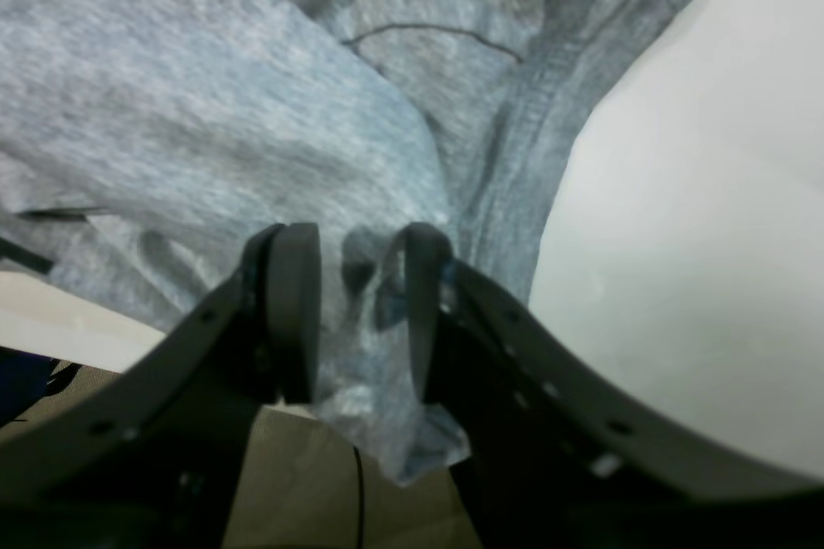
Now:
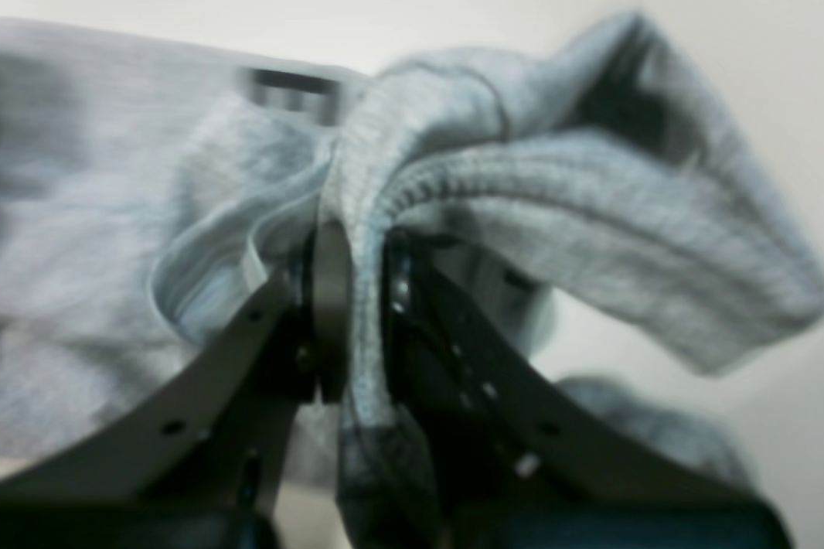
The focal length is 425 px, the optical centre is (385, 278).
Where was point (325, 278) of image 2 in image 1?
moved
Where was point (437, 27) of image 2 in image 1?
out of view
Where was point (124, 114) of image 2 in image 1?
out of view
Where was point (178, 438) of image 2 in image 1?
on the gripper
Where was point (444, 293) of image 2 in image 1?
on the gripper
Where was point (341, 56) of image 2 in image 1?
out of view
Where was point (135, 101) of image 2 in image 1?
out of view
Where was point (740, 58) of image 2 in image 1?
out of view
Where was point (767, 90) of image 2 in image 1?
out of view
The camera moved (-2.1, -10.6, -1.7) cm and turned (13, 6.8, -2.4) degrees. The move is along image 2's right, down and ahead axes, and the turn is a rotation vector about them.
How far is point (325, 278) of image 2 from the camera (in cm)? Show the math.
Match in image 1: it moved, so can't triangulate
Depth by eye ≈ 9.2 cm
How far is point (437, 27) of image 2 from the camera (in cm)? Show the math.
Match in image 1: out of view, so can't triangulate
Depth by eye ≈ 18.3 cm
